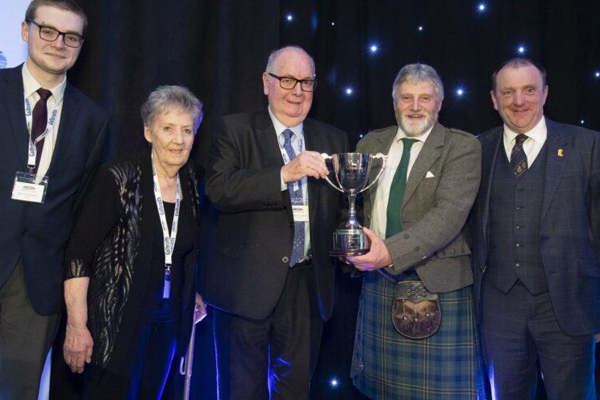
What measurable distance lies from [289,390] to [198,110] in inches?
51.9

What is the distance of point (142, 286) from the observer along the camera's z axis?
2.15 metres

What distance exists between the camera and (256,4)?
302 centimetres

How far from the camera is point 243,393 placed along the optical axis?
7.61 feet

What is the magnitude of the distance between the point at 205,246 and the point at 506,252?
4.97ft

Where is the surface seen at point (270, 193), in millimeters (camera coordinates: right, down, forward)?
(-121, -25, 2205)

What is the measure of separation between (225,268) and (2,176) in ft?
3.21

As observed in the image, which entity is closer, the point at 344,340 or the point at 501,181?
the point at 501,181

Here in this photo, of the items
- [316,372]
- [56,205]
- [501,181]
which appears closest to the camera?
[56,205]

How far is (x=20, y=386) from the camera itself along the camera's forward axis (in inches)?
86.1

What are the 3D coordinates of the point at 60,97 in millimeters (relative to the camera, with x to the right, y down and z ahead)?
(-1066, -453, 2352)

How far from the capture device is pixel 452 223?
2410 mm

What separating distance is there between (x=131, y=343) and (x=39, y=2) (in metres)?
1.51

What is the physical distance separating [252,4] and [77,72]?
1031mm

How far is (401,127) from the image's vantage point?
2.66 meters

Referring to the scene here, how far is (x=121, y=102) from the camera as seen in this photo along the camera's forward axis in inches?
111

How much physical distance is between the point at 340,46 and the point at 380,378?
191 centimetres

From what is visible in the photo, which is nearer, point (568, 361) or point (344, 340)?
point (568, 361)

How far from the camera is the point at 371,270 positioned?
247cm

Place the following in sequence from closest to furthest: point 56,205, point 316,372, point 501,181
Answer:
point 56,205, point 501,181, point 316,372

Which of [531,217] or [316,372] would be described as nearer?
[531,217]

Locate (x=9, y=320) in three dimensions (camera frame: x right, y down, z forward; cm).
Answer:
(-120, 50, 218)

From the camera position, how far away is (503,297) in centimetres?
259
